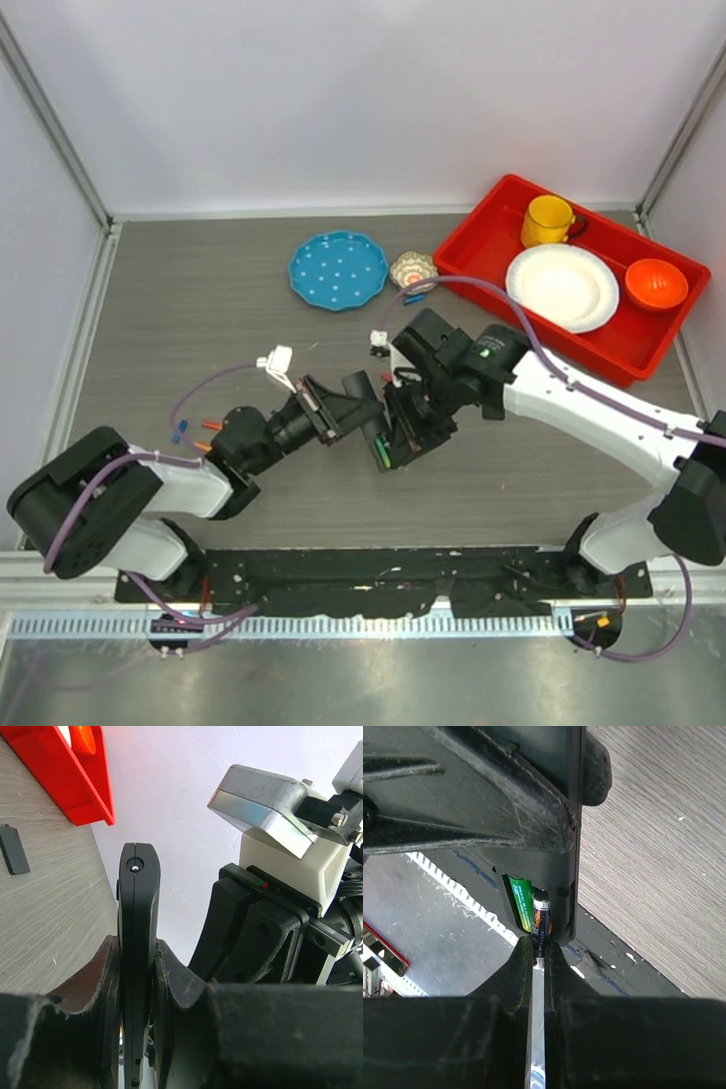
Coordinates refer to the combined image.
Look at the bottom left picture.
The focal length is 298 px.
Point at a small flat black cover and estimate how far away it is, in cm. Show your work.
Pixel: (13, 847)
Edge pixels: (4, 825), (20, 873)
Size in the image = √((20 - 4)² + (873 - 825)²) = 51 px
Actual size ≈ 5.8 cm
Depth = focal length × actual size / size in the image = 298 × 5.8 / 51 = 33.9 cm
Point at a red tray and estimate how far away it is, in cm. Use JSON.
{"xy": [64, 772], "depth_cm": 44.4}
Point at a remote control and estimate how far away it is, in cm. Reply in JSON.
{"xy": [138, 908], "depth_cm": 9.5}
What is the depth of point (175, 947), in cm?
80.4
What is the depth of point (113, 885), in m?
0.73
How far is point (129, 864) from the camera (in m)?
0.10
